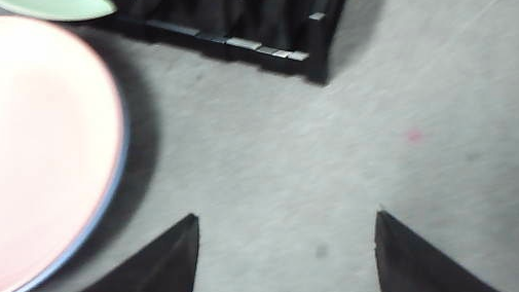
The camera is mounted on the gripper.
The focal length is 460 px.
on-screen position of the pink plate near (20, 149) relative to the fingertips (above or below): above
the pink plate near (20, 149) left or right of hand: left
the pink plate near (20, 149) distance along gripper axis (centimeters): 19
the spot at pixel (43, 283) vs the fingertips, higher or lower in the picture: lower
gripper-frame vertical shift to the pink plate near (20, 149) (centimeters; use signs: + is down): 7
